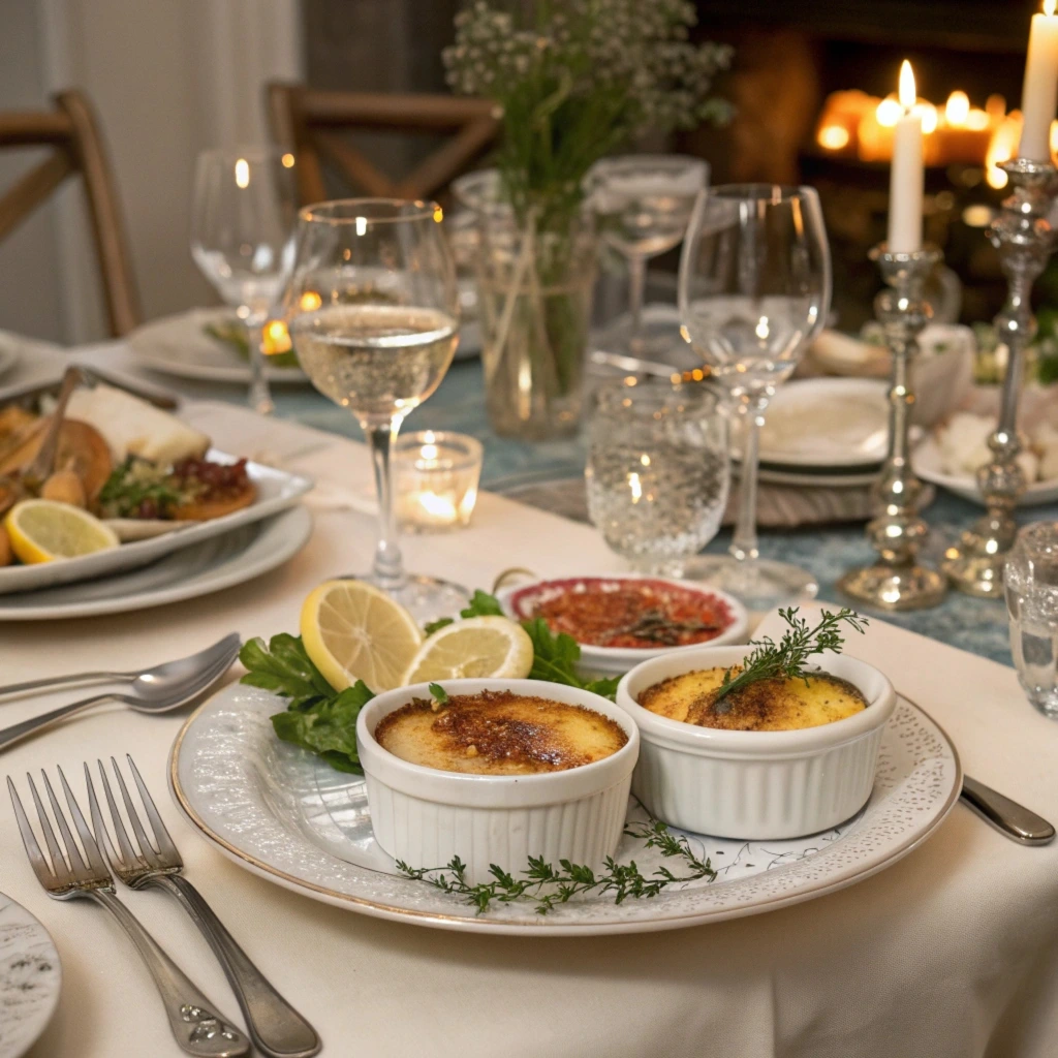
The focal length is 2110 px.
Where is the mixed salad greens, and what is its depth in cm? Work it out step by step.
Position in the image: (341, 708)
Endpoints: (246, 682), (617, 676)
Size in pixels = sqrt((617 - 246)^2 + (682 - 676)^2) = 371 px
True size: about 14.4 cm
Distance = focal length * true size / size in pixels = 2110 * 14.4 / 371 = 81.9 cm
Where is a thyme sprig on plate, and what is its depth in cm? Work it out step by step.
Position in the image: (571, 876)
Endpoints: (406, 876), (708, 861)
Size in pixels = sqrt((708 - 406)^2 + (876 - 861)^2) = 302 px
True size: about 9.9 cm
Distance = focal length * true size / size in pixels = 2110 * 9.9 / 302 = 69.2 cm
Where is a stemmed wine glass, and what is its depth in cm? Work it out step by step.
Position in the image: (752, 340)
Endpoints: (752, 607), (755, 184)
Size in pixels = sqrt((755 - 752)^2 + (607 - 184)^2) = 423 px
True size: about 20.2 cm
Distance = focal length * true size / size in pixels = 2110 * 20.2 / 423 = 100.8 cm
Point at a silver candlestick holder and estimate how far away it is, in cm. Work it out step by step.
Position in the image: (898, 472)
Endpoints: (895, 609), (905, 253)
Size in pixels = sqrt((905 - 895)^2 + (609 - 253)^2) = 356 px
True size: about 17.0 cm
Distance = focal length * true size / size in pixels = 2110 * 17.0 / 356 = 100.8 cm
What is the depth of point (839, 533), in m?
1.108
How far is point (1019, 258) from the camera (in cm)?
97.1
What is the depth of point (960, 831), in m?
0.754
